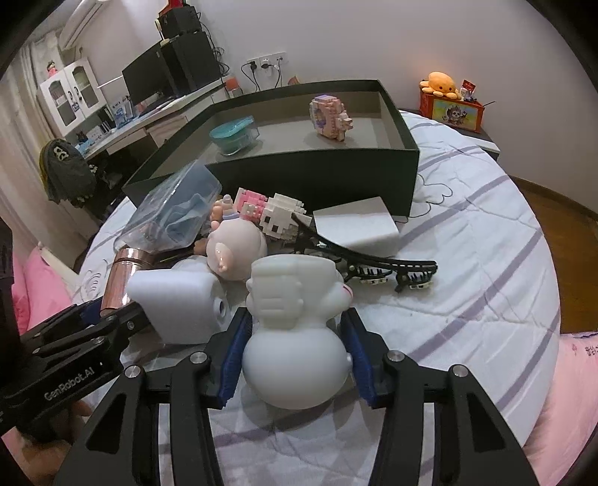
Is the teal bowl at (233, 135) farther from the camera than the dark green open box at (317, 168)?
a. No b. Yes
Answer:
b
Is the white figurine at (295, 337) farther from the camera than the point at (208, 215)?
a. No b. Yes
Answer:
a
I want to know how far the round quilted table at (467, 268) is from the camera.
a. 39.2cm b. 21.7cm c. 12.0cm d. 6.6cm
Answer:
c
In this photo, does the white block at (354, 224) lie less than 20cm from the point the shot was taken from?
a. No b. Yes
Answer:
b
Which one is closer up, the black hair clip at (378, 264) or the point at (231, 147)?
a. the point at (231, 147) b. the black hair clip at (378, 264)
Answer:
b
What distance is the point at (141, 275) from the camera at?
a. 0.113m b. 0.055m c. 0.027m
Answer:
a
